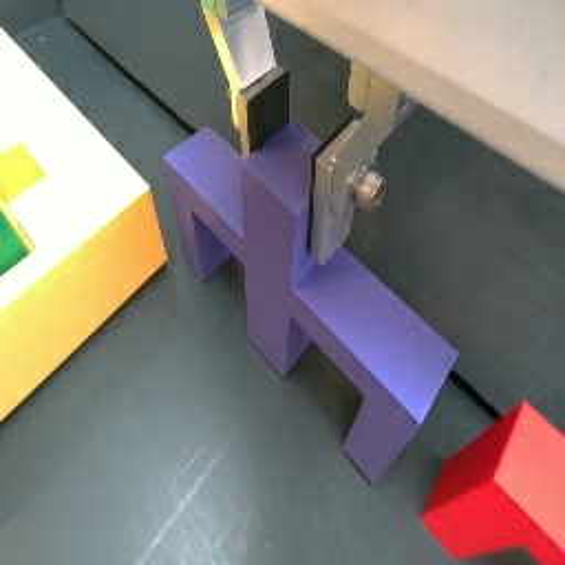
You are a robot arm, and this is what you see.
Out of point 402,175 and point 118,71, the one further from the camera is point 118,71.
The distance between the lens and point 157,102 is 31.4 cm.
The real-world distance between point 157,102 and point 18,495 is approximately 25.0 cm.
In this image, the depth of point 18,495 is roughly 17.0 cm.
